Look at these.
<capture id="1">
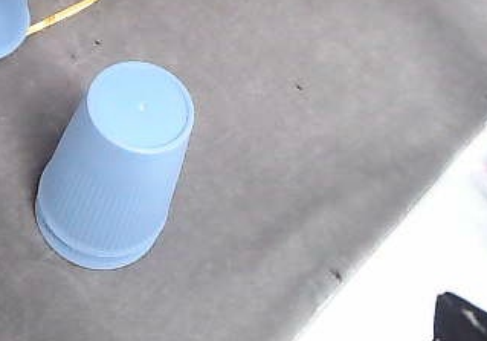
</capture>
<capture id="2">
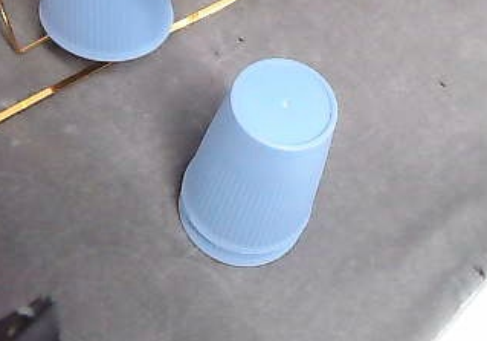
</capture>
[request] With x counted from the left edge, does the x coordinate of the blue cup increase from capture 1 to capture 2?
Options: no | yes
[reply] yes
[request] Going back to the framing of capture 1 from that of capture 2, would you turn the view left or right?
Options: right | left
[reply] right
